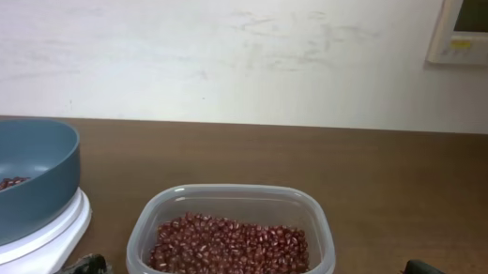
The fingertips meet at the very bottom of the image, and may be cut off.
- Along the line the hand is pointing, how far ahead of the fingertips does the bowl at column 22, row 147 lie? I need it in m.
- 0.254 metres.
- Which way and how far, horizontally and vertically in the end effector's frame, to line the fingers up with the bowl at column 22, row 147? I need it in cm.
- Left by 27.7 centimetres; down by 6.2 centimetres.
